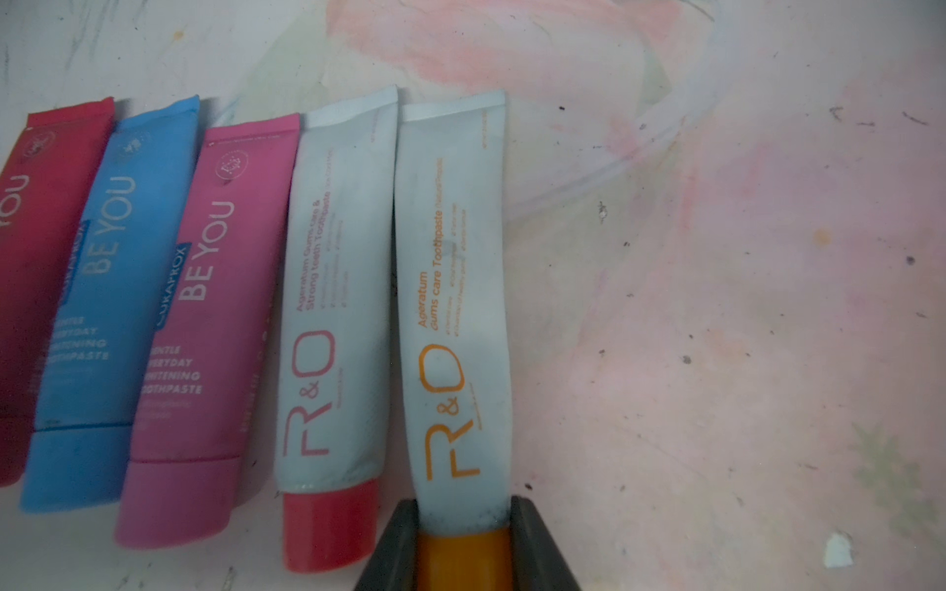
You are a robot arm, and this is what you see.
Prompt: State whether the white toothpaste tube at <336, 284> appears left or right of the gripper.
a: left b: right
Response: a

Prompt: Give me the range from the camera to the white toothpaste tube at <336, 284>.
a: 0.064 metres b: 0.191 metres c: 0.332 metres d: 0.110 metres
Response: d

Prompt: As the gripper's camera sees it, which way, up or down, to aim at the white toothpaste tube at <336, 284>?
a: down b: up
Response: b

